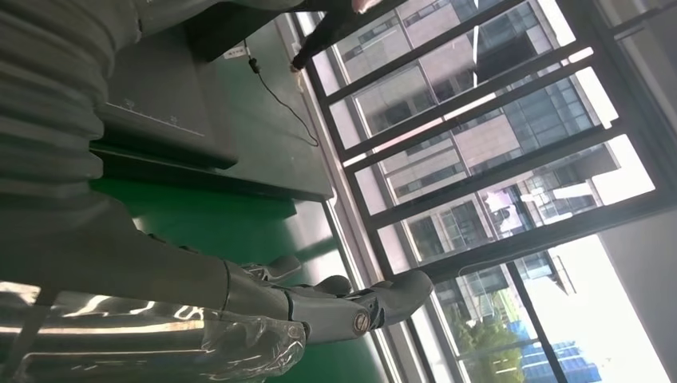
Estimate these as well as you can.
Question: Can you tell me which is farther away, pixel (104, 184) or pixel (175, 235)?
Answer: Pixel (175, 235)

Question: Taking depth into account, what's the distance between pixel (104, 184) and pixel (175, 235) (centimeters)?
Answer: Roughly 9.7 centimetres

